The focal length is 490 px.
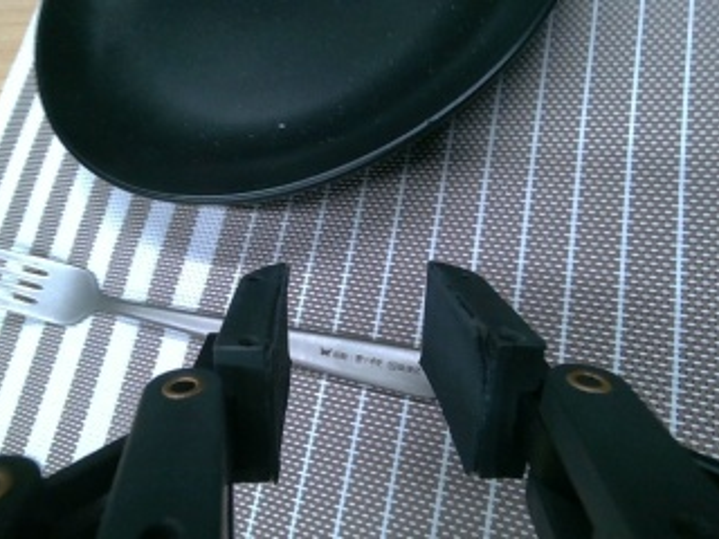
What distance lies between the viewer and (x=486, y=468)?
0.078 m

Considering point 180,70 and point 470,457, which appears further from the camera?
point 180,70

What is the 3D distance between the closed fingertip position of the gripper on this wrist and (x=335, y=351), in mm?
40

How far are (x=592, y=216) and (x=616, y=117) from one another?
3.2cm

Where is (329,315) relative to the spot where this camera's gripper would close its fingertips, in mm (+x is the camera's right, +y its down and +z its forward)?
(-9, 8, 40)

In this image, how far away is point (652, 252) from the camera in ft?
0.446

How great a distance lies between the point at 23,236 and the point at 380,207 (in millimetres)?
155

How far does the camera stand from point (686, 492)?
53 mm

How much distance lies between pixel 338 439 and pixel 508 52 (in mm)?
116

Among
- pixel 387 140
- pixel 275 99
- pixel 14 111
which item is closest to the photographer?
pixel 387 140

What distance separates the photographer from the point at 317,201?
166 millimetres

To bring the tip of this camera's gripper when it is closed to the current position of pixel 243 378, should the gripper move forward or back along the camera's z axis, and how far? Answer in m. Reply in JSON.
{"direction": "back", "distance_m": 0.041}

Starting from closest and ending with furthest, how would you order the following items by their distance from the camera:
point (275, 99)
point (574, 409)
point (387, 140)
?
point (574, 409), point (387, 140), point (275, 99)

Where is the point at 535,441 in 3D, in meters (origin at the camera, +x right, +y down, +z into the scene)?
(0.026, 0.025, 0.074)

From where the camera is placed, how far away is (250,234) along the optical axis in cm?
16.9

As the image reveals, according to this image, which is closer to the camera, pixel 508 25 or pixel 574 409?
pixel 574 409

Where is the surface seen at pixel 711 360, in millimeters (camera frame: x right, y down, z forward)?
(85, 22, 126)

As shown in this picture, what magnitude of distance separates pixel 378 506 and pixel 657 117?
13.5 centimetres

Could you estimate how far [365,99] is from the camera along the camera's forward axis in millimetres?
162

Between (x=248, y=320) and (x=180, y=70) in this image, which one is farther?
(x=180, y=70)

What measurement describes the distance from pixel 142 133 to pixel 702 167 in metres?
0.180

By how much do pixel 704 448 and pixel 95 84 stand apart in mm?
231

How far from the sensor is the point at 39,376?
0.571 ft

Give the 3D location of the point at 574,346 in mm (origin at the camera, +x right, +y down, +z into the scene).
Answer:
(56, 20, 134)

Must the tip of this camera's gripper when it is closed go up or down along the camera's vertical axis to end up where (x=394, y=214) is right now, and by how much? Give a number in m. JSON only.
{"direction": "up", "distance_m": 0.024}

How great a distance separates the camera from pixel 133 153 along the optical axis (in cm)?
16.9

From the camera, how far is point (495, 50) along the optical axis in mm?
138
